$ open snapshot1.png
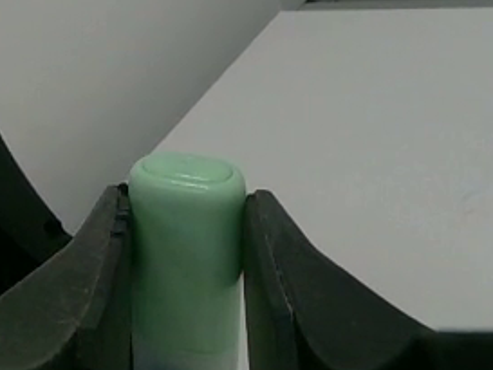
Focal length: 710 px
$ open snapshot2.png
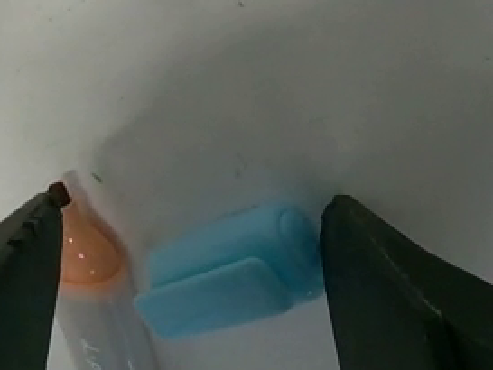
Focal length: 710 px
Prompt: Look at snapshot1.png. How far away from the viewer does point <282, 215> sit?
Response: ~129mm.

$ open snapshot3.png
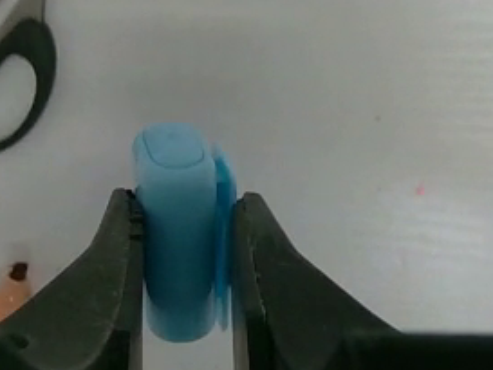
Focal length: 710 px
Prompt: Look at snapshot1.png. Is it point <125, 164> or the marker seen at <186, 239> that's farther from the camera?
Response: Point <125, 164>.

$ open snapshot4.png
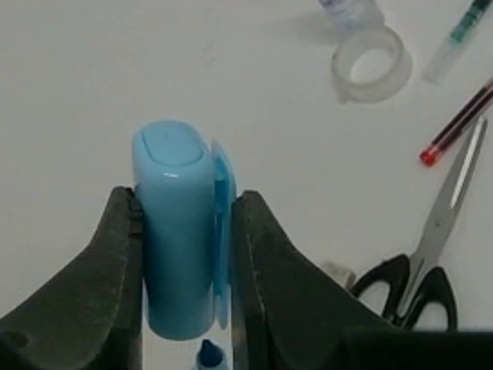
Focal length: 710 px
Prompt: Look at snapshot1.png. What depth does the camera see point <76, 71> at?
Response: ~760mm.

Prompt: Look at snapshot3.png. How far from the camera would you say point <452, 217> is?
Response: ~209mm.

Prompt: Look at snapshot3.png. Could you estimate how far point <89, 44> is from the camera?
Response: ~208mm.

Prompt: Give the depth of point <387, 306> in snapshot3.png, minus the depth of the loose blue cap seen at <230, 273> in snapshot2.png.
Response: 72mm.

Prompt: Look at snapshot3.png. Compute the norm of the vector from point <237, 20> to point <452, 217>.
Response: ~83mm.

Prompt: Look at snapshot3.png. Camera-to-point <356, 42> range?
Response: ~195mm.

